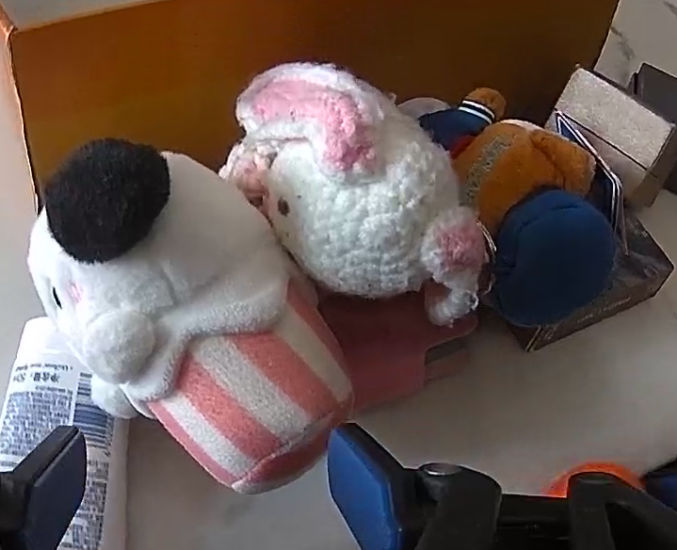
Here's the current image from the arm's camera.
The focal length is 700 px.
distance camera the spot at (54, 345)
Give it in centimetres. Round it. Tell me briefly.
=> Roughly 23 cm.
distance camera the spot at (160, 167)
Give it in centimetres. Round it. Tell me briefly.
=> Roughly 17 cm.
distance camera the spot at (3, 408)
Give it in centimetres. Round it. Tell me briefly.
=> Roughly 22 cm.
distance camera the spot at (250, 393)
Give it in centimetres. Round it. Tell me briefly.
=> Roughly 18 cm.
distance camera the spot at (332, 40)
Give it in centimetres. Round it. Tell me briefly.
=> Roughly 25 cm.
distance camera the spot at (342, 267)
Give it in centimetres. Round it. Tell me briefly.
=> Roughly 19 cm.
